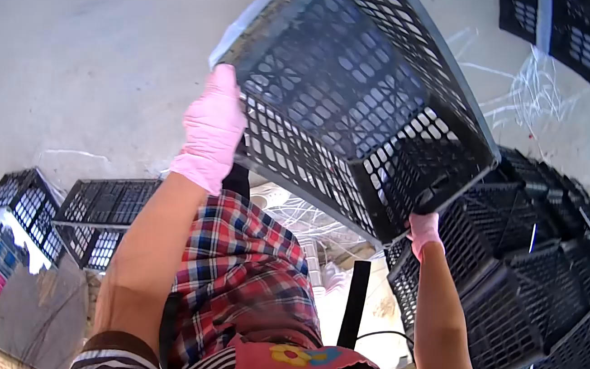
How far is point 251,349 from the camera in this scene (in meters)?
0.229

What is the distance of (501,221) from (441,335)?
692 mm

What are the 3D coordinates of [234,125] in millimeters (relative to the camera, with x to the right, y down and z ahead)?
(-70, -69, 315)

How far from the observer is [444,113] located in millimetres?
597

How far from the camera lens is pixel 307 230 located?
56.48 inches

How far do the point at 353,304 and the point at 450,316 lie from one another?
6.66 inches

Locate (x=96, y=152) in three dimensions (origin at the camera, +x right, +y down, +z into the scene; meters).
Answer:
(-0.847, -0.146, 0.968)

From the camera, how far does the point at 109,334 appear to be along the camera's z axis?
0.170 m

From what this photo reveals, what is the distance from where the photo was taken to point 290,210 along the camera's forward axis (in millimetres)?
1312

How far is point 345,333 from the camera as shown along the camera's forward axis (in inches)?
15.78

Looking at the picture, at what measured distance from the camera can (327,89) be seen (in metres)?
0.624

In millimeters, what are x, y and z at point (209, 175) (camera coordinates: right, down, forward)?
(-96, -10, 303)

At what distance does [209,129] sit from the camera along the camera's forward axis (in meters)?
0.304

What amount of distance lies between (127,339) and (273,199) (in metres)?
1.006

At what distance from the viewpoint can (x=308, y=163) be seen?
22.25 inches

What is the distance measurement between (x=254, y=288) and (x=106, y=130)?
0.931 metres
